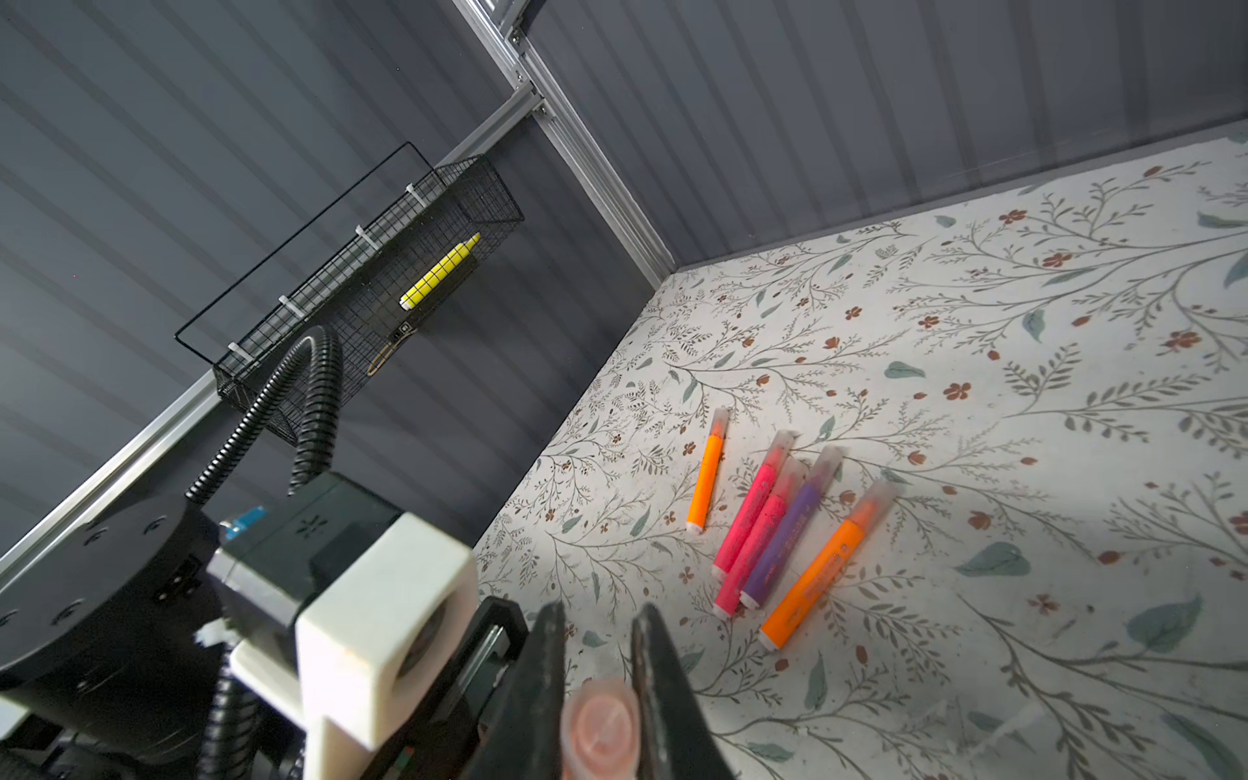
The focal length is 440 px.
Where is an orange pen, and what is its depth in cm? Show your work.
Location: (873, 505)
Endpoints: (764, 646), (891, 483)
Size in pixels = √((891 - 764)² + (646 - 483)²) = 207 px
Real size ≈ 13.7 cm
Distance from the camera = focal length · real size / size in pixels = 440 · 13.7 / 207 = 29.1 cm
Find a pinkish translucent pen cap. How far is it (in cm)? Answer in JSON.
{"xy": [600, 721], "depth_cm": 6.5}
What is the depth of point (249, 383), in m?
0.528
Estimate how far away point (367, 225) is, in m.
0.585
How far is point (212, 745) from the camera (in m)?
0.110
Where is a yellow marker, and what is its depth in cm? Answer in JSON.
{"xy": [439, 272], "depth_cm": 50.6}
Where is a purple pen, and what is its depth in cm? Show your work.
Location: (764, 575)
Endpoints: (747, 606), (837, 449)
Size in pixels = √((837 - 747)² + (606 - 449)²) = 181 px
Real size ≈ 13.5 cm
Distance from the camera = focal length · real size / size in pixels = 440 · 13.5 / 181 = 32.8 cm
